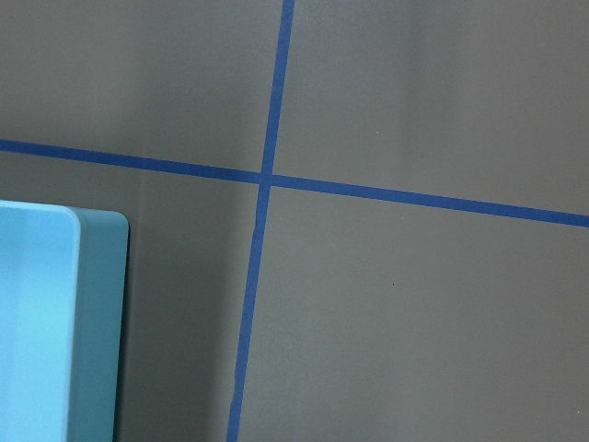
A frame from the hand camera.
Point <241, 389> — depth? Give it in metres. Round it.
0.39 m or so.

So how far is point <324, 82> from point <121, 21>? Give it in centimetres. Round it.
They're about 19 cm apart.

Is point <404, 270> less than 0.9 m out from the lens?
Yes.

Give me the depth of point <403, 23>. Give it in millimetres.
375 mm or so.

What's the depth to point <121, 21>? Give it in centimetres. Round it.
About 38 cm from the camera.

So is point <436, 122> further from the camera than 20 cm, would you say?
Yes.

